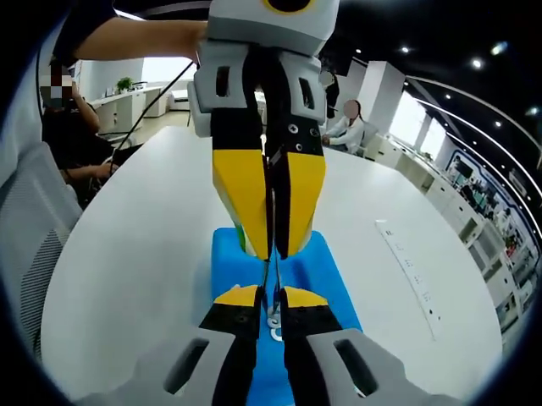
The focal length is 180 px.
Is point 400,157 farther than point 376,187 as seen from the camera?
Yes

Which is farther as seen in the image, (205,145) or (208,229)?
(205,145)

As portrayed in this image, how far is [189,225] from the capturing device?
9.16 inches

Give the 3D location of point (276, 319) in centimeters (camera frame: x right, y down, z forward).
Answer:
(0.4, 11.2, 15.4)

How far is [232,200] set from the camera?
7.0cm

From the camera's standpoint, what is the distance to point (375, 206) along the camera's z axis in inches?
16.15

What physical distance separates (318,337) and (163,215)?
10.07 inches

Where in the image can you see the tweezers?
(276, 277)

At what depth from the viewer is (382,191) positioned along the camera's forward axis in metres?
0.508

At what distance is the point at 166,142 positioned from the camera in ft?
1.403

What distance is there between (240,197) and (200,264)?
0.158 meters

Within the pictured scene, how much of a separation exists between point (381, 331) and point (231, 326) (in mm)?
218

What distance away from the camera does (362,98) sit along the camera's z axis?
3.281 m

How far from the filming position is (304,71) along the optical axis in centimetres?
9.1

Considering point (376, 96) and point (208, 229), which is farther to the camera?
point (376, 96)

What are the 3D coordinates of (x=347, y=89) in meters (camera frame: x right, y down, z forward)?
(1.822, -2.852, 3.360)

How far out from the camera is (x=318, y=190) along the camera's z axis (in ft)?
0.269

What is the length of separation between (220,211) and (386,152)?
3.361 meters
